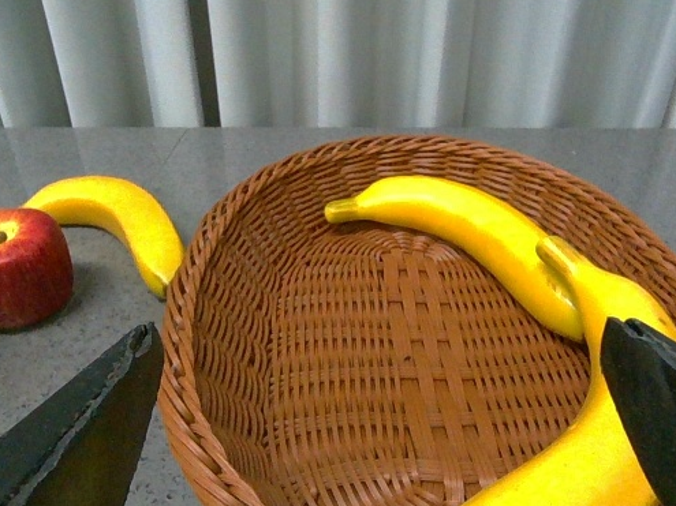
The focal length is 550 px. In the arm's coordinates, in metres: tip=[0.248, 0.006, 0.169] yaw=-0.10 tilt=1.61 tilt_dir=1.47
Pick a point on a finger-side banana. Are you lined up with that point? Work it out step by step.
Finger-side banana: pixel (455, 212)
Spot straight below the gripper: below the image
Offset right in the image ≈ 0.079 m
Offset up in the image ≈ 0.246 m
Image right, in the arm's axes = (cos(yaw), sin(yaw)) = (cos(-0.10), sin(-0.10)) = (0.995, -0.100)
Image up, in the arm's axes = (-sin(yaw), cos(yaw)) = (0.100, 0.995)
Move = offset right × image right + offset up × image up = 0.079 × (0.995, -0.100) + 0.246 × (0.100, 0.995) = (0.103, 0.237) m
Target = tip + move = (0.248, 0.006) + (0.103, 0.237) = (0.351, 0.243) m
Distance to move = √(0.103² + 0.237²) = 0.258 m
Lined up (within 0.02 m)? 0.258 ≥ 0.02, so no
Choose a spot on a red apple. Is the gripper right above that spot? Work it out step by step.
Red apple: pixel (7, 261)
Spot straight below the gripper: below the image
Offset right in the image ≈ -0.190 m
Offset up in the image ≈ 0.180 m
Image right, in the arm's axes = (cos(yaw), sin(yaw)) = (cos(-0.10), sin(-0.10)) = (0.995, -0.100)
Image up, in the arm's axes = (-sin(yaw), cos(yaw)) = (0.100, 0.995)
Move = offset right × image right + offset up × image up = -0.190 × (0.995, -0.100) + 0.180 × (0.100, 0.995) = (-0.171, 0.198) m
Target = tip + move = (0.248, 0.006) + (-0.171, 0.198) = (0.077, 0.204) m
Distance to move = √((-0.171)² + 0.198²) = 0.262 m
Lined up (within 0.02 m)? 0.262 ≥ 0.02, so no
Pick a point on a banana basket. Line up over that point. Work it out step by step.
Banana basket: pixel (358, 377)
Spot straight below the gripper: below the image
Offset right in the image ≈ 0.007 m
Offset up in the image ≈ 0.134 m
Image right, in the arm's axes = (cos(yaw), sin(yaw)) = (cos(-0.10), sin(-0.10)) = (0.995, -0.100)
Image up, in the arm's axes = (-sin(yaw), cos(yaw)) = (0.100, 0.995)
Move = offset right × image right + offset up × image up = 0.007 × (0.995, -0.100) + 0.134 × (0.100, 0.995) = (0.020, 0.133) m
Target = tip + move = (0.248, 0.006) + (0.020, 0.133) = (0.268, 0.139) m
Distance to move = √(0.020² + 0.133²) = 0.134 m
Lined up to begin with (within 0.02 m)? 0.134 ≥ 0.02, so no
